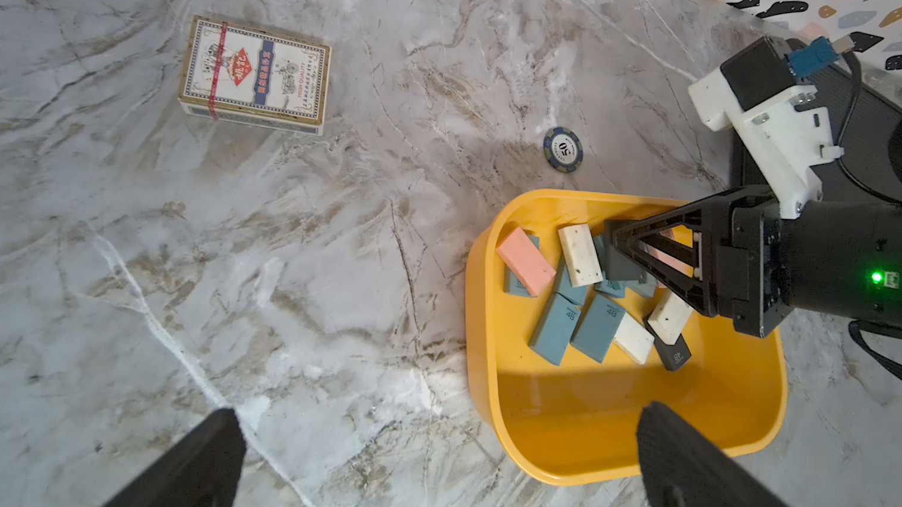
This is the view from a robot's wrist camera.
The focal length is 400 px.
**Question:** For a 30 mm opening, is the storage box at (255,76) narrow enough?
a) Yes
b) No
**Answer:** b

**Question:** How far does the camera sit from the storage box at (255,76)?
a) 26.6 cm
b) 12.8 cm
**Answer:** a

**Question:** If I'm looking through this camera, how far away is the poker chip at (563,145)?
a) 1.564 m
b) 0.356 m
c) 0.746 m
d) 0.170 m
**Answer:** b

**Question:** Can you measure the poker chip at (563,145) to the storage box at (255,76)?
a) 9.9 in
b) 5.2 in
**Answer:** a

